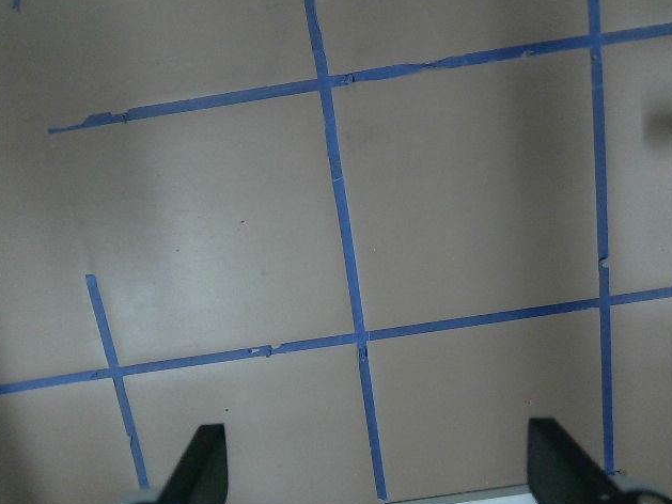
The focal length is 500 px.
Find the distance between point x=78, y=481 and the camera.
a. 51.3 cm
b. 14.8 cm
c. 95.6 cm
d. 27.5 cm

a

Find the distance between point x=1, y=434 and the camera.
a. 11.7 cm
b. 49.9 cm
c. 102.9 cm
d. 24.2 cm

b

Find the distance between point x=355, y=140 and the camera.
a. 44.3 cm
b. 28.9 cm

a

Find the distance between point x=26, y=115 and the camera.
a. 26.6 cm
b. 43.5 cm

b

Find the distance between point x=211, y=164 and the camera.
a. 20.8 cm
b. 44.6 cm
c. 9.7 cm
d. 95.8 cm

b

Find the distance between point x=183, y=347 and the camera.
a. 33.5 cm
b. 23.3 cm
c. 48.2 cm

c

